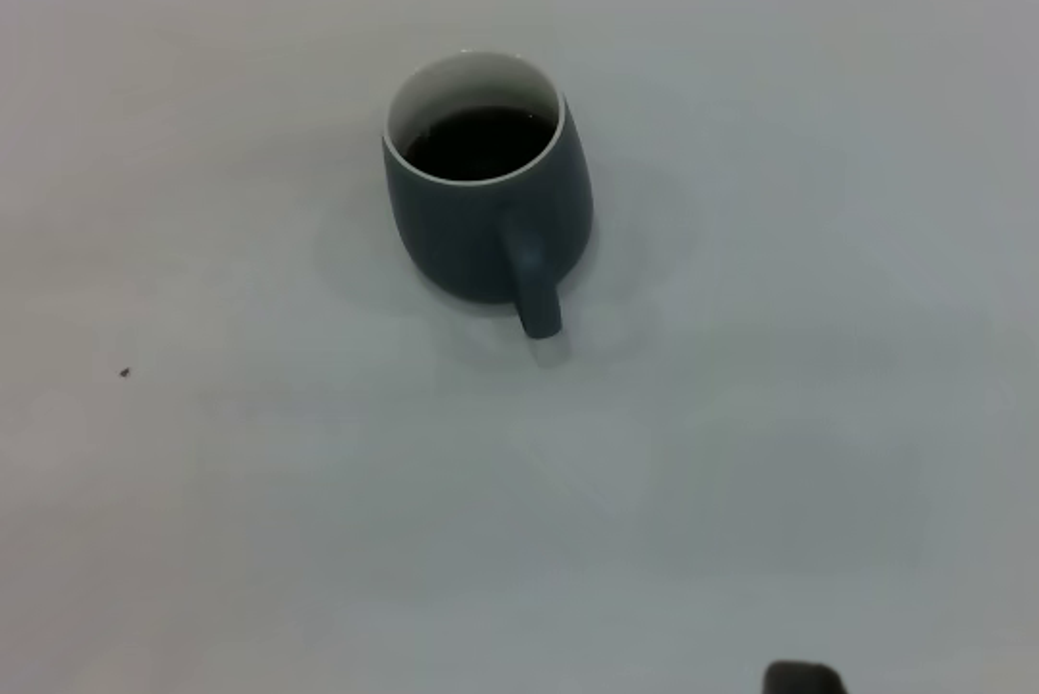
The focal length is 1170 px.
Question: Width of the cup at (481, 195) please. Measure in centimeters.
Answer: The physical width of the cup at (481, 195) comes out to 9.5 cm.

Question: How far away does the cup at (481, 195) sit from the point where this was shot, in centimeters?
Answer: In camera coordinates, the cup at (481, 195) has a depth of 50.9 cm.

